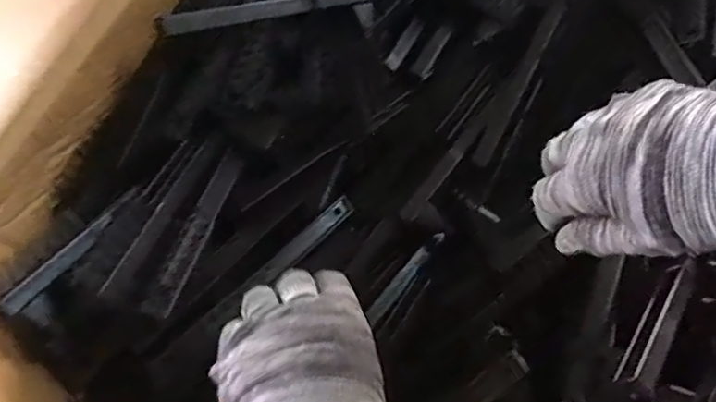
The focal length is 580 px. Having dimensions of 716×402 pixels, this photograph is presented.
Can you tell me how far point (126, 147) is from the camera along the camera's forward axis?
42.3cm

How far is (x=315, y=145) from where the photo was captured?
448mm

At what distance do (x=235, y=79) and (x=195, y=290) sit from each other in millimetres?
160

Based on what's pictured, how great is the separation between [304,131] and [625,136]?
247 mm

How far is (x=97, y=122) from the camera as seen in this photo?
41.8cm

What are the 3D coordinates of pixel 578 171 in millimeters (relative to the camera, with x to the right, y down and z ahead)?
(102, -14, 271)

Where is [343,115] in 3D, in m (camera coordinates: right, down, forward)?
(-0.011, -0.068, 0.461)

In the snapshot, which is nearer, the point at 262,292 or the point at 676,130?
the point at 676,130

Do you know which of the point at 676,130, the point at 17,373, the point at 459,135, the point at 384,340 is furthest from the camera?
the point at 459,135

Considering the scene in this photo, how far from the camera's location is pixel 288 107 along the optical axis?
445mm

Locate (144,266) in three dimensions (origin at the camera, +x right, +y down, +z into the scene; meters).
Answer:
(-0.133, 0.041, 0.363)

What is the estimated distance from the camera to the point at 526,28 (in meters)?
0.483

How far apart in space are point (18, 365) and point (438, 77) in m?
0.368

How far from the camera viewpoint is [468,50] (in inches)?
19.09

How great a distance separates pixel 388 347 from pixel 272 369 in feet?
0.582

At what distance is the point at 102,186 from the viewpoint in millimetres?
414

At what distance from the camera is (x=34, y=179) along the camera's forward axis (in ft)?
1.258

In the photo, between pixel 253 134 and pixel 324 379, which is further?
pixel 253 134

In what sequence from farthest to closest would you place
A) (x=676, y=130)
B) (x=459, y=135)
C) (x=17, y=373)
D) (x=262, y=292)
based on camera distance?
(x=459, y=135)
(x=17, y=373)
(x=262, y=292)
(x=676, y=130)

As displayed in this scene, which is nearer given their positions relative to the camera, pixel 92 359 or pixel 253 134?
pixel 92 359

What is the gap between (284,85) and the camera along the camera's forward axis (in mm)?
444

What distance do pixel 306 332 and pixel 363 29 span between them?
28.3 centimetres

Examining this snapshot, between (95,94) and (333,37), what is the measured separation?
0.596ft
